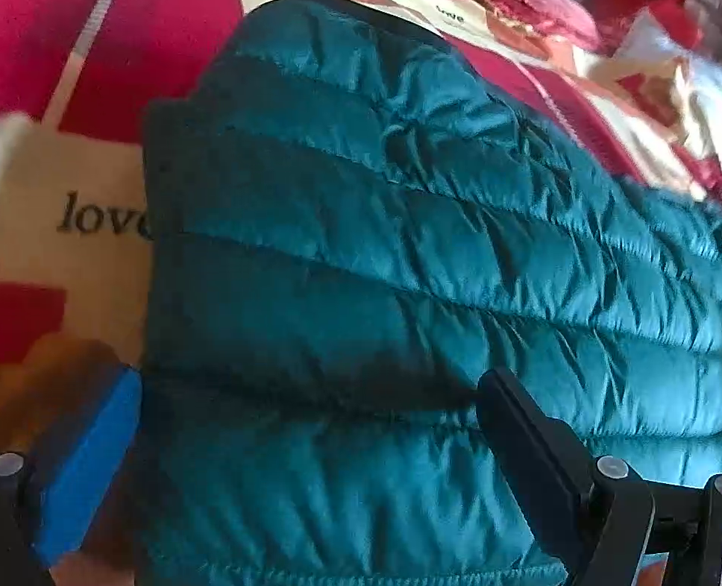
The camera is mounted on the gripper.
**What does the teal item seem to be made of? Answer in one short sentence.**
It seems to be made of a thin, shiny synthetic fabric with soft padding inside.

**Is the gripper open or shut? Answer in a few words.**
Open, with its fingers apart.

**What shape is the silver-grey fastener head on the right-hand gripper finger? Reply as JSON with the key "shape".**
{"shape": "round"}

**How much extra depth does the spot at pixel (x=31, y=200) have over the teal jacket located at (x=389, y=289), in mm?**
54 millimeters

